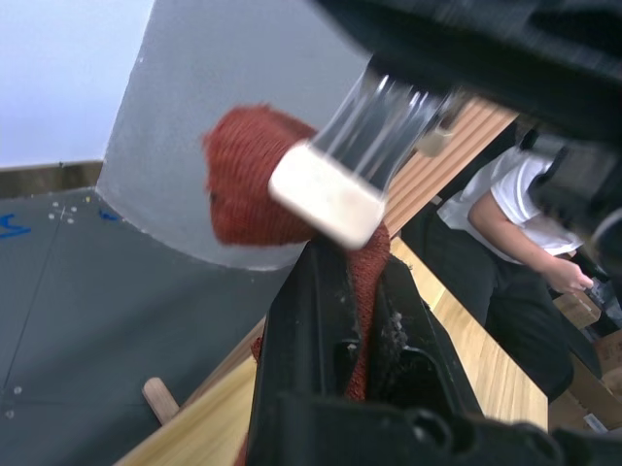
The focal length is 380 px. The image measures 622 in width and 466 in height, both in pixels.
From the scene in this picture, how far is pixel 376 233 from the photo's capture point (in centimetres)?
7.5

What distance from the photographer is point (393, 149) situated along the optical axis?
0.221 feet

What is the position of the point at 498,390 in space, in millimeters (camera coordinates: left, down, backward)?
(-188, 155, -375)

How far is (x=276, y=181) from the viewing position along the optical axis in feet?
0.220

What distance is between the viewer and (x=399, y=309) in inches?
2.68

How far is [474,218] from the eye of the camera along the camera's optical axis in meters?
0.965

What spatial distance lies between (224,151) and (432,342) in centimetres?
5.1

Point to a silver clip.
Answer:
[374,147]

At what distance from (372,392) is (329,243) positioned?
1.09 inches

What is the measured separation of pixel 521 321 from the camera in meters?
0.968

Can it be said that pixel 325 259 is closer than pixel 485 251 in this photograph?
Yes

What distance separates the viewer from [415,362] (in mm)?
61

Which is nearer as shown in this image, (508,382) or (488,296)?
(508,382)

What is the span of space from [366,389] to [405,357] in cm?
1.2

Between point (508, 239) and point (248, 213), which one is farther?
point (508, 239)

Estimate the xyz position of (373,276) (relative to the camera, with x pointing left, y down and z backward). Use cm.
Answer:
(-1.2, 0.8, -7.3)

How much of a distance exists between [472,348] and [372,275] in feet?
1.249

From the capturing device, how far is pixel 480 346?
0.407m
